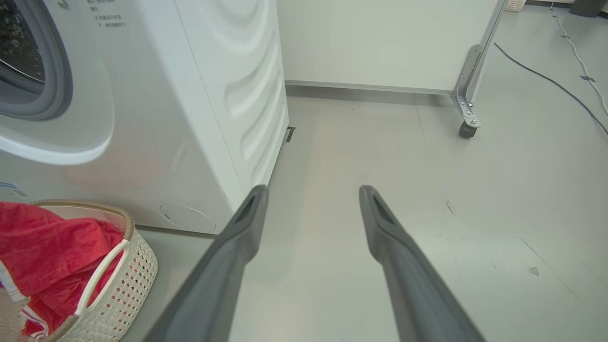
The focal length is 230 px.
- Work out how far the white washing machine @ (189, 95) is from the camera's viewpoint.
- About 26.3 cm from the camera.
- How much distance separates the camera from the cream basket @ (127, 246)?
- Its depth is about 35.7 cm.
- Pick the farther one: the caster @ (468, 128) or the spot at pixel (241, 12).
- The caster @ (468, 128), it's more distant.
- Which object lies further away from the lens, the spot at pixel (473, 13) or the spot at pixel (434, 67)?
- The spot at pixel (434, 67), by depth.
- What distance is the spot at pixel (349, 204) from the camera at?
- About 57.7 cm.
- Guess how far the spot at pixel (402, 200) is from the lens.
- About 58.0 cm.
